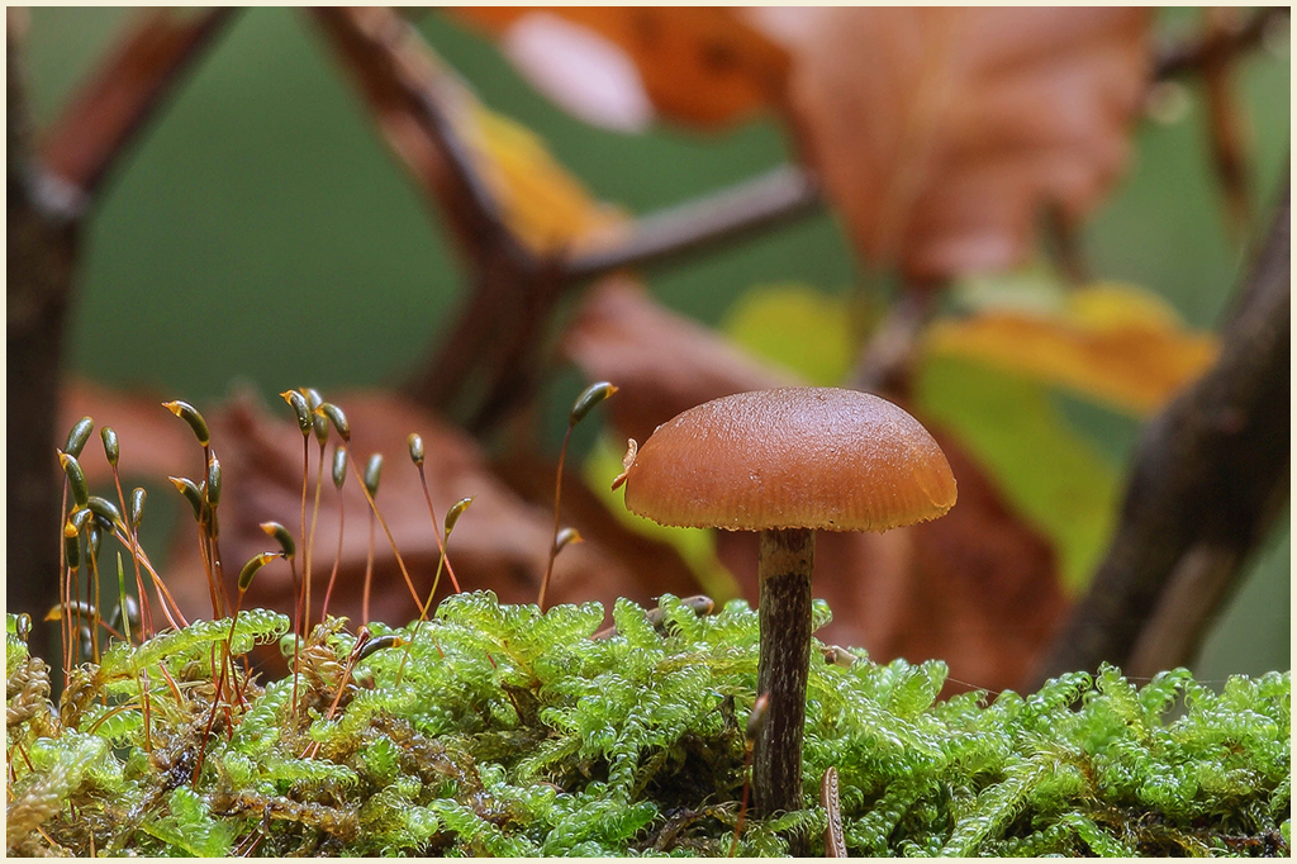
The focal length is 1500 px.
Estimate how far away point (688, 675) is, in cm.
11.5
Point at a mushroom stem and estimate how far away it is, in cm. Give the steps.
Location: (784, 665)
Opposite edges: (789, 528), (794, 853)
Size in the image = √((794 - 789)² + (853 - 528)²) = 325 px
True size ≈ 2.3 cm
Depth = focal length · true size / size in the image = 1500 · 2.3 / 325 = 10.6 cm
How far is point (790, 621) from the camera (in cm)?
10.7
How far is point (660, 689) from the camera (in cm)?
11.5
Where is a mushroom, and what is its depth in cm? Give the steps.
Location: (788, 503)
Opposite edges: (764, 815), (799, 387)
Size in the image = √((799 - 764)² + (815 - 387)²) = 429 px
True size ≈ 3.0 cm
Depth = focal length · true size / size in the image = 1500 · 3.0 / 429 = 10.5 cm
